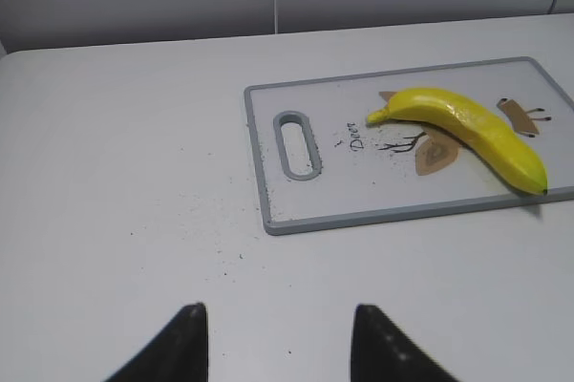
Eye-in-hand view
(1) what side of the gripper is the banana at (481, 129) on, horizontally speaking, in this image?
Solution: right
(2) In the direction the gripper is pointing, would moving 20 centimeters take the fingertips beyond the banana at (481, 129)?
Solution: no
